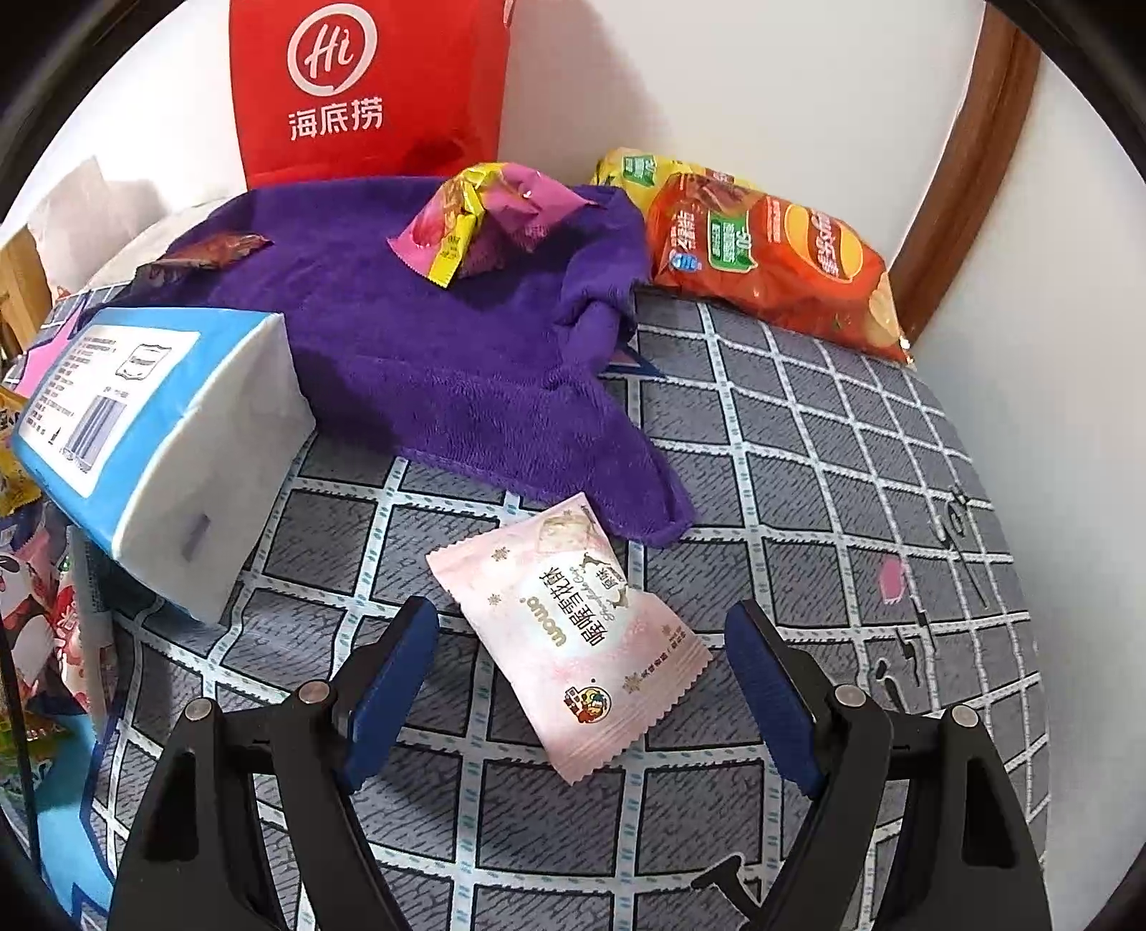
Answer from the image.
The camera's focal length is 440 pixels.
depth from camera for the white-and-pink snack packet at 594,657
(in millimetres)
Depth: 102 millimetres.

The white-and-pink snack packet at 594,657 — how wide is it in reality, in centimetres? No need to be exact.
4 centimetres wide.

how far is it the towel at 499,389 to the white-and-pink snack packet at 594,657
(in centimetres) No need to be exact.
The distance is about 8 centimetres.

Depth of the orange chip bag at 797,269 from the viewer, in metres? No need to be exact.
The orange chip bag at 797,269 sits about 0.22 metres away.

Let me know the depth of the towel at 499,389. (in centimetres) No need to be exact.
It's about 13 centimetres away.

